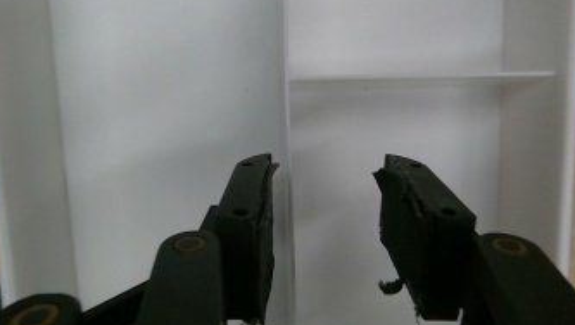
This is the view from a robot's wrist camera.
Depth estimate for the surface at <213, 178>, please. Measure in m. Reply in plain English.
Looks like 0.128 m.
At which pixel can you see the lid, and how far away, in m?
I can't spot any lid.
Give the pixel coordinates of a white tray.
<164, 90>
